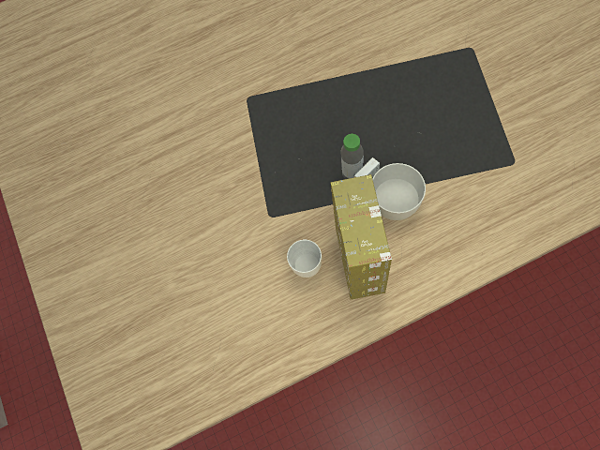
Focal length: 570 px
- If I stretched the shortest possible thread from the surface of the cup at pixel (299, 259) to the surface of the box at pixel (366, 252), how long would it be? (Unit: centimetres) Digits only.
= 4
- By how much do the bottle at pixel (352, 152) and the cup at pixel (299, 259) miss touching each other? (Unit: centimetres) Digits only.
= 16
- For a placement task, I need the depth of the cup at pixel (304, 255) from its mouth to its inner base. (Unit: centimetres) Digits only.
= 6
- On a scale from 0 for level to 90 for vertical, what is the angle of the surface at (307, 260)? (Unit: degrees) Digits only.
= 0
